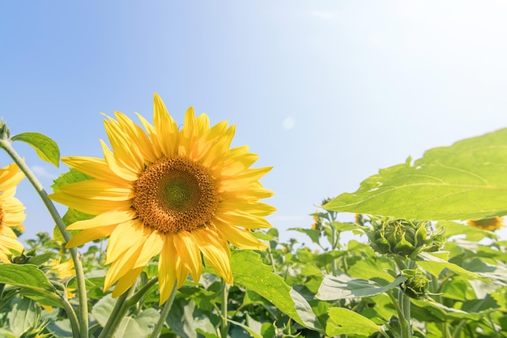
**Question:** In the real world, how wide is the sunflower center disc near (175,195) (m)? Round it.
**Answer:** 0.07 m

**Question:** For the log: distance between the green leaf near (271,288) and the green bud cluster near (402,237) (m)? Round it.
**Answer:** 0.14 m

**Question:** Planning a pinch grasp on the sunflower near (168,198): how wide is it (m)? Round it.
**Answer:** 0.18 m

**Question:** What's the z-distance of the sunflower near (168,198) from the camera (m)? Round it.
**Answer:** 0.52 m

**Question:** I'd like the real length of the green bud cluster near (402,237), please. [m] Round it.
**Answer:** 0.07 m

